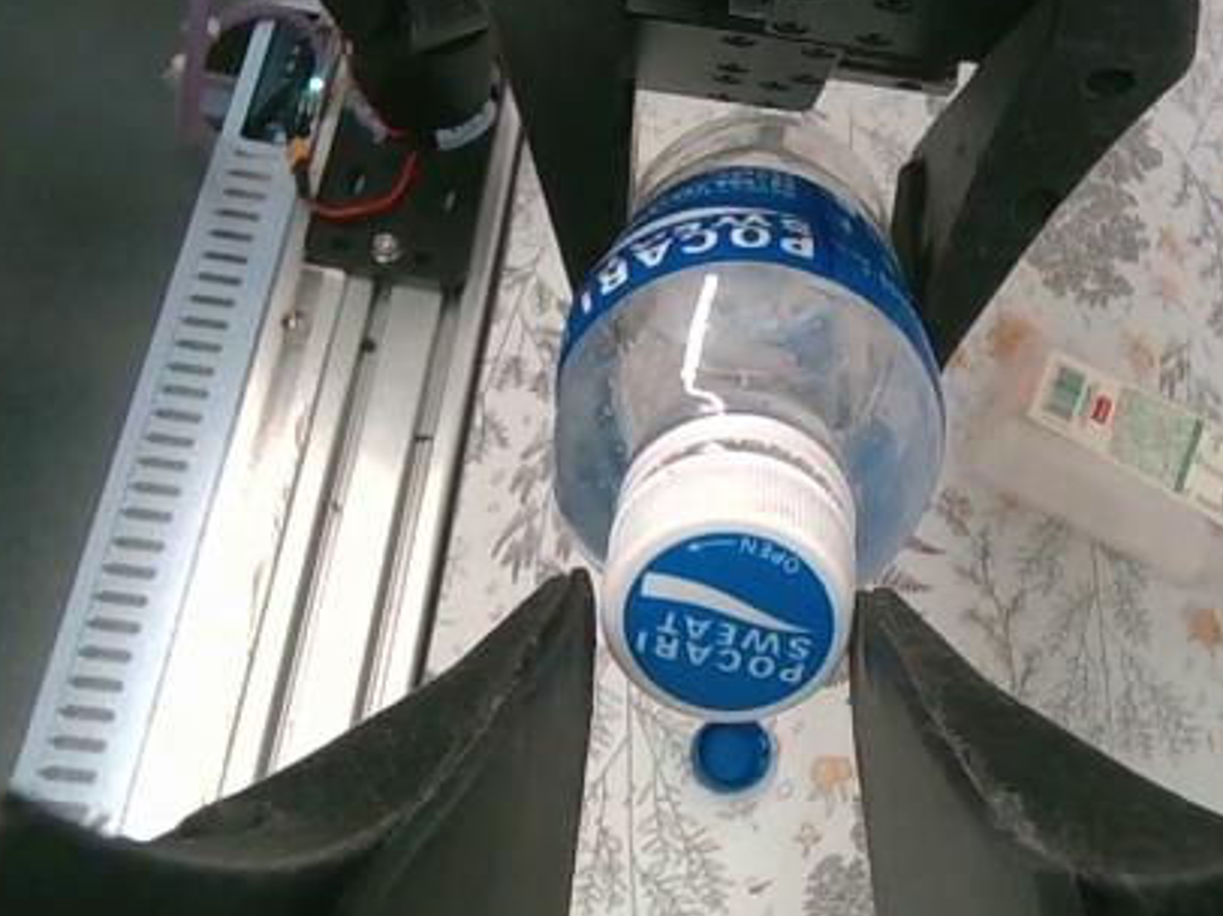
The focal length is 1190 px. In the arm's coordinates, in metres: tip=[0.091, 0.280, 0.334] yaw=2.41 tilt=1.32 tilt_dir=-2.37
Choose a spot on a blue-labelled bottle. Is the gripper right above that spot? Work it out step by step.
Blue-labelled bottle: pixel (751, 390)
Where the gripper would land: (721, 611)
Offset right in the picture: about 0.002 m
Offset up in the picture: about 0.029 m
Picture right, in the arm's axes = (cos(yaw), sin(yaw)) = (cos(2.41), sin(2.41)) = (-0.744, 0.668)
Picture up, in the arm's axes = (-sin(yaw), cos(yaw)) = (-0.668, -0.744)
Move = offset right * picture right + offset up * picture up = 0.002 * (-0.744, 0.668) + 0.029 * (-0.668, -0.744) = (-0.021, -0.020) m
New position = tip + move = (0.091, 0.280) + (-0.021, -0.020) = (0.070, 0.260) m
Distance to move = sqrt((-0.021)^2 + (-0.020)^2) = 0.029 m
Lined up (within 0.02 m)? 0.029 >= 0.02, so no
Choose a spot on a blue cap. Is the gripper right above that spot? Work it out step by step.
Blue cap: pixel (733, 757)
Where the gripper would land: (721, 611)
Offset right in the picture: about 0.074 m
Offset up in the picture: about 0.046 m (measured parallel to the ground, though from here the point appears below the landing spot)
Picture right, in the arm's axes = (cos(yaw), sin(yaw)) = (cos(2.41), sin(2.41)) = (-0.744, 0.668)
Picture up, in the arm's axes = (-sin(yaw), cos(yaw)) = (-0.668, -0.744)
Move = offset right * picture right + offset up * picture up = 0.074 * (-0.744, 0.668) + 0.046 * (-0.668, -0.744) = (-0.086, 0.015) m
New position = tip + move = (0.091, 0.280) + (-0.086, 0.015) = (0.005, 0.295) m
Distance to move = sqrt((-0.086)^2 + 0.015^2) = 0.087 m
Lined up (within 0.02 m)? 0.087 >= 0.02, so no
